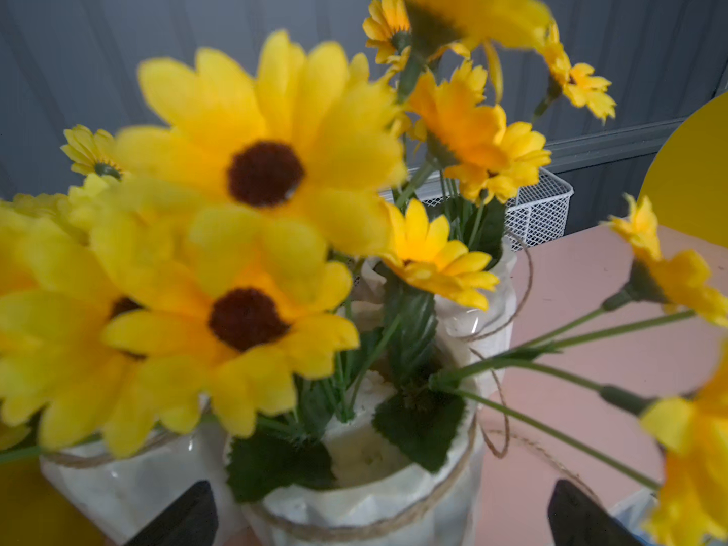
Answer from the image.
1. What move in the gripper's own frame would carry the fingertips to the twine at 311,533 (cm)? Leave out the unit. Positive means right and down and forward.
(-1.8, 0.1, -0.9)
